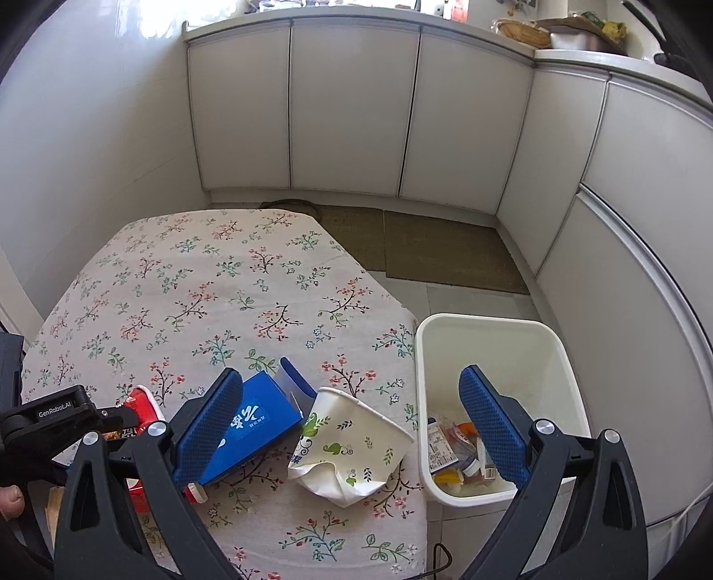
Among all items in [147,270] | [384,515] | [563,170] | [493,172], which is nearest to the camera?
[384,515]

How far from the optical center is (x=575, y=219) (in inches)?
19.59

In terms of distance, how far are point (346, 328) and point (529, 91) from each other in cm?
100.0

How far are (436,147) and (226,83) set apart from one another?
2.572ft

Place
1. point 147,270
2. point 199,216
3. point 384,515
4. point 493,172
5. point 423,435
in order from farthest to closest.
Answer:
point 493,172 → point 199,216 → point 147,270 → point 423,435 → point 384,515

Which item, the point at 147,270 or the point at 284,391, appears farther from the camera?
the point at 147,270

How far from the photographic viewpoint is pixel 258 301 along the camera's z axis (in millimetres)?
331

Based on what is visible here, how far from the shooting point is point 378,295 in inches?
13.91

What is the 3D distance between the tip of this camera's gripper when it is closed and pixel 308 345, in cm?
16.8

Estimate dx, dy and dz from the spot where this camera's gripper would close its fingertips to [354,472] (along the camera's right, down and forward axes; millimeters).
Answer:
(2, 101, 53)

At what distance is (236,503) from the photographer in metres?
0.168

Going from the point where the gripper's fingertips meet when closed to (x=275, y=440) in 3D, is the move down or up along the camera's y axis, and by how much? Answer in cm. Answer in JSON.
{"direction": "down", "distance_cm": 7.5}

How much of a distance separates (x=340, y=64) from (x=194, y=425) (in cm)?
95.8

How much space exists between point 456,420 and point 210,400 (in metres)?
0.481

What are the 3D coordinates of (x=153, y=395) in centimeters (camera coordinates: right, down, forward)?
(-21.3, 10.7, 22.6)

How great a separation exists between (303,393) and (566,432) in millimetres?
331

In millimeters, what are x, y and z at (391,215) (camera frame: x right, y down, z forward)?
(158, -311, 1035)

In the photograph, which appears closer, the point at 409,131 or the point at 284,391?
the point at 284,391

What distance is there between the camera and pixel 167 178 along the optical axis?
750 millimetres

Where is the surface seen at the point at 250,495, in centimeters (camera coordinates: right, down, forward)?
(-8.5, 16.8, 17.5)

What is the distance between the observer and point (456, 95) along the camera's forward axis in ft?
2.206

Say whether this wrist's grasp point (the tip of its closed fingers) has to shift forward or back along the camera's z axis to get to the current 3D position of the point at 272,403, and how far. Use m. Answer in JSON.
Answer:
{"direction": "forward", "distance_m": 0.072}

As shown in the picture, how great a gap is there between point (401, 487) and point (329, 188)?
0.979 meters

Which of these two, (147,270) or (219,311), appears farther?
(147,270)

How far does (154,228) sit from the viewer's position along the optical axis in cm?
43.4

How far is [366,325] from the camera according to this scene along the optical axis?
316 mm

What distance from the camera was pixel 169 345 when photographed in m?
0.272
